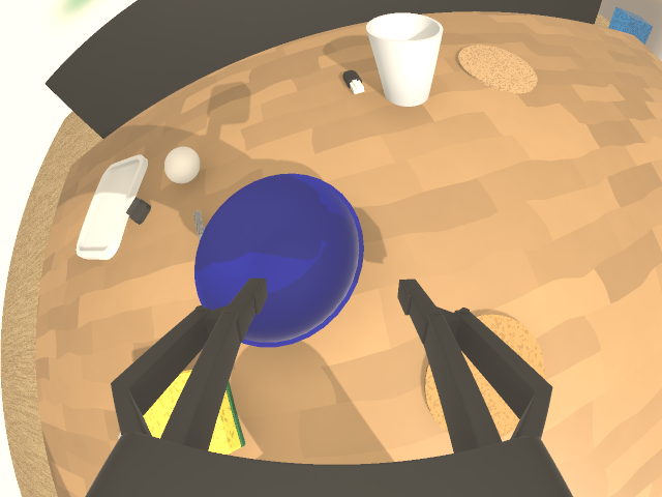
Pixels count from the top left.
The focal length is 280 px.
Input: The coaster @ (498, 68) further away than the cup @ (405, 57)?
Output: Yes
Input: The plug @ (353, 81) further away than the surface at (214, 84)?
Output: No
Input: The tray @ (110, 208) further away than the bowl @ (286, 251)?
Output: Yes
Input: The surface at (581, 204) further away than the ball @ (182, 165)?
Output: No
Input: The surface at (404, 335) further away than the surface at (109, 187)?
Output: No
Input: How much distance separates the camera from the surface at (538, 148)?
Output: 20.7 cm
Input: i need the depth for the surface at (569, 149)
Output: 19.9 cm
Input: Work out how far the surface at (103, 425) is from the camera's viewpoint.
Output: 19.3 cm
